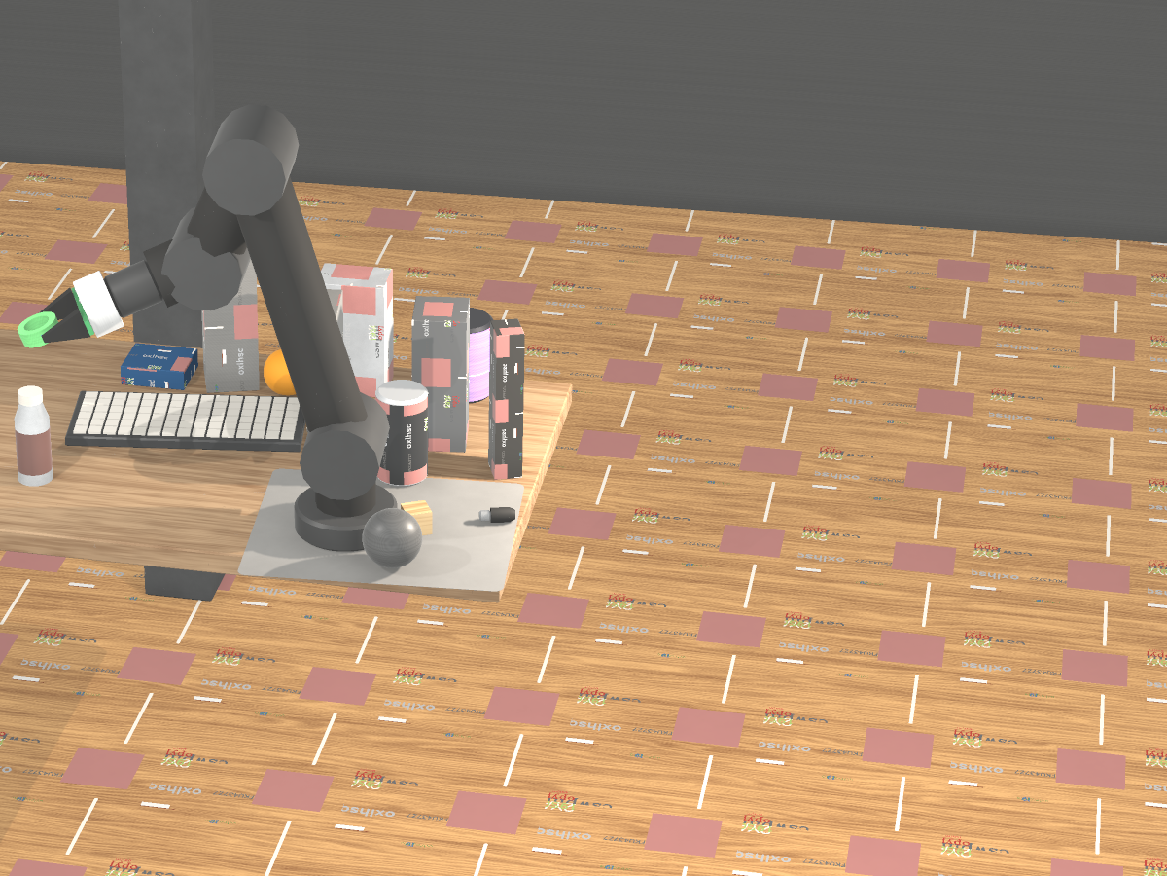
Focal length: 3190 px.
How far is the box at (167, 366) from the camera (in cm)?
426.8
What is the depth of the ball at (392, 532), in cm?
383.9
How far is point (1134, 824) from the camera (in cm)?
490.1
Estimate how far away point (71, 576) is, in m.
5.475
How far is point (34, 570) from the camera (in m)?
5.489
